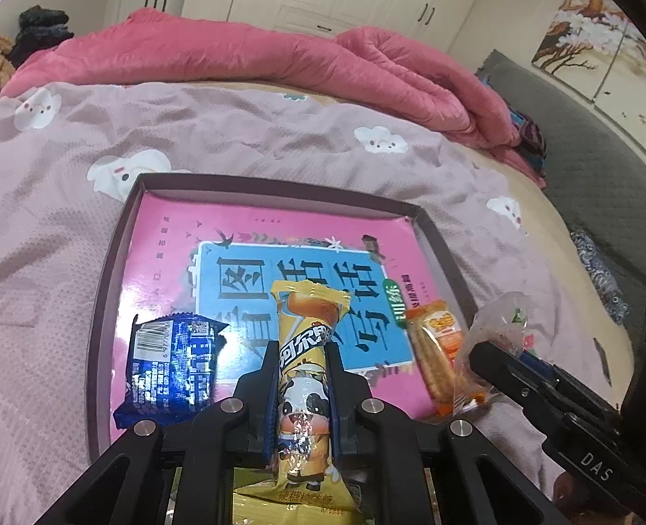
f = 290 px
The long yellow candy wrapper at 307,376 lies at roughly 87 mm from the camera.
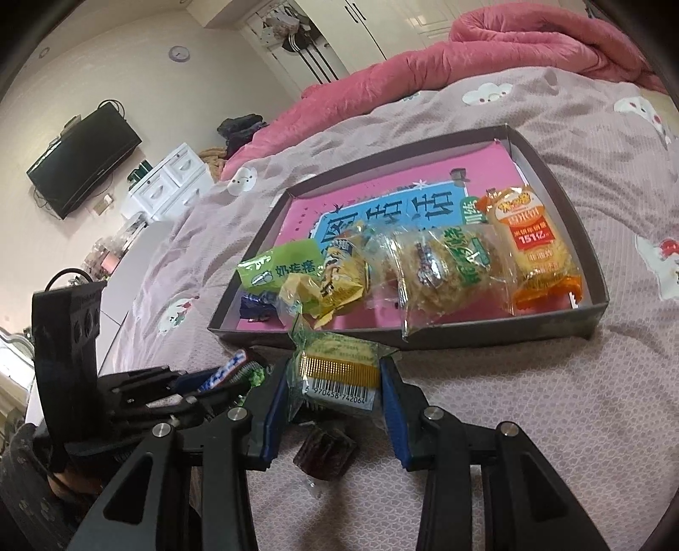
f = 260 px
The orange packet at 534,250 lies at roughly 109 mm from the camera.
